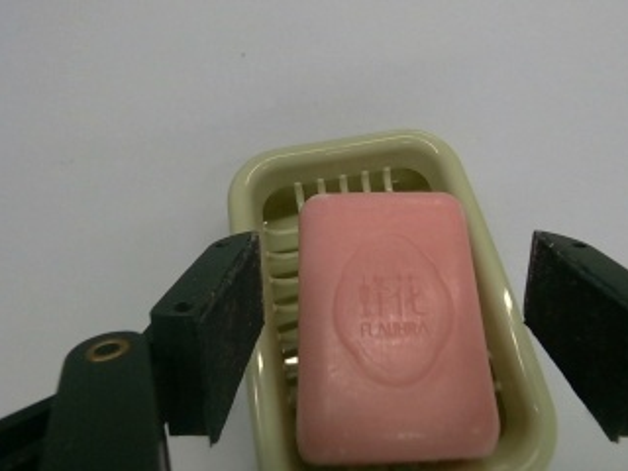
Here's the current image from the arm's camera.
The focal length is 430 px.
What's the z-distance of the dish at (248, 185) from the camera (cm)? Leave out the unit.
14.9
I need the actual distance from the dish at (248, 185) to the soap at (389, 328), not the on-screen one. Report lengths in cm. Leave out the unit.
7.1
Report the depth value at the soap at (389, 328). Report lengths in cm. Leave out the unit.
11.0
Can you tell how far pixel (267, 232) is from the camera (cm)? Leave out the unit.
15.6
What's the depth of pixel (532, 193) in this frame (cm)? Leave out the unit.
17.7
